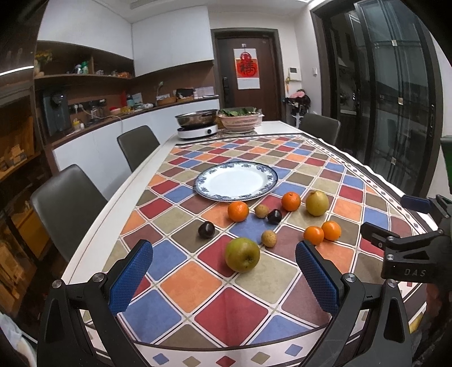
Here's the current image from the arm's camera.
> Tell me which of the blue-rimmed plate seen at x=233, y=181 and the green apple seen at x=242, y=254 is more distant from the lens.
blue-rimmed plate
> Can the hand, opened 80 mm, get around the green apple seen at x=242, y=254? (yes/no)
yes
